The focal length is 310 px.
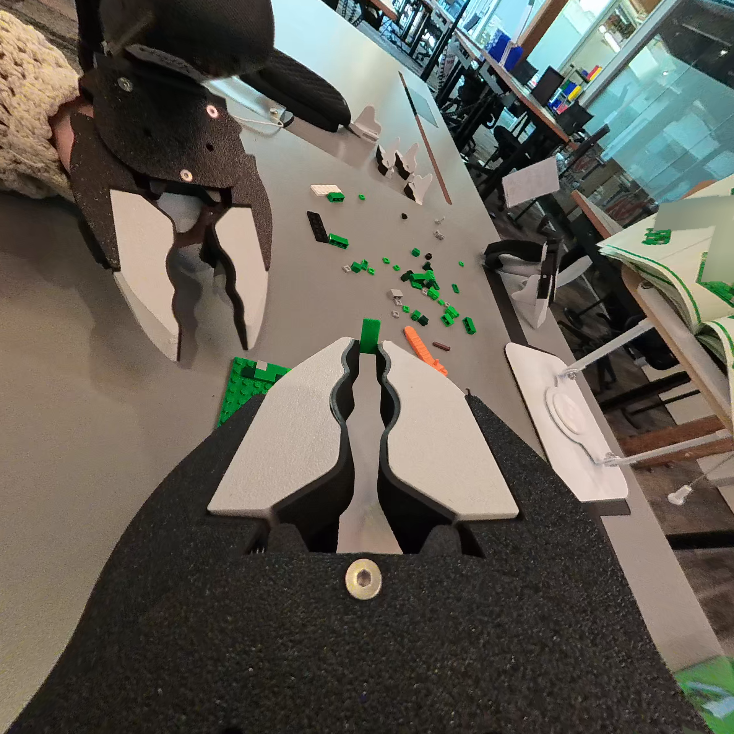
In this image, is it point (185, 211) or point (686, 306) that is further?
point (686, 306)

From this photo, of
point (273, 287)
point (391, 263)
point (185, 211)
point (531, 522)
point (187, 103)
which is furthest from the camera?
point (391, 263)

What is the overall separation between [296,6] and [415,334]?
118.7 centimetres

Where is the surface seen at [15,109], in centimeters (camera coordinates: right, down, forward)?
(-19.1, -14.0, 16.7)

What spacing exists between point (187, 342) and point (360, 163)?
544 millimetres

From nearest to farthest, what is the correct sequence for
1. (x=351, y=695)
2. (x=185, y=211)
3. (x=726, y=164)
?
1. (x=351, y=695)
2. (x=185, y=211)
3. (x=726, y=164)

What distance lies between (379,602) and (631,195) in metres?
5.410

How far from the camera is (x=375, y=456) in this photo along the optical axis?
25.8 centimetres

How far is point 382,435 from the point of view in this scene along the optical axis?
0.265ft

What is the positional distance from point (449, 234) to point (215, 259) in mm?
475

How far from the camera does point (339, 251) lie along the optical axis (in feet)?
1.233

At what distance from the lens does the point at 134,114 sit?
15.6 cm

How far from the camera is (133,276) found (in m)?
0.165

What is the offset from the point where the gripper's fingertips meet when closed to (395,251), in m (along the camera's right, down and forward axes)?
(0.041, -0.156, 0.299)

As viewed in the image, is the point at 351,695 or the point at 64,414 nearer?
the point at 351,695

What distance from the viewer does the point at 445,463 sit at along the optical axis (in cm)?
7.3

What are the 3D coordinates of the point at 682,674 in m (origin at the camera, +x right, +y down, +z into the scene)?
(0.299, 0.291, 0.292)

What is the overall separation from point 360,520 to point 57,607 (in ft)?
0.522

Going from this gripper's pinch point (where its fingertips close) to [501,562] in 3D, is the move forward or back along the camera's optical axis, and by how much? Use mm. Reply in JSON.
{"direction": "back", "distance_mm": 88}

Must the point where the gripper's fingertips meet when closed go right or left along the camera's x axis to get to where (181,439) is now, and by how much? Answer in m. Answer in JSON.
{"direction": "left", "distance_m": 0.117}

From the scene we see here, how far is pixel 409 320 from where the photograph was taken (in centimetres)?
37.7

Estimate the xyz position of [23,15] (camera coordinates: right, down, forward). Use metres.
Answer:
(-1.389, -1.420, 1.245)

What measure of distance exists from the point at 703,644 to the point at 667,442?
6.943 ft

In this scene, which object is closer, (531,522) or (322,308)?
(531,522)

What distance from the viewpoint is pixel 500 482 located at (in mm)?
69

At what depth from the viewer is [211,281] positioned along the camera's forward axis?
26.2cm

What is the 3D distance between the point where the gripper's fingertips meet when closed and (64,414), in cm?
17.4
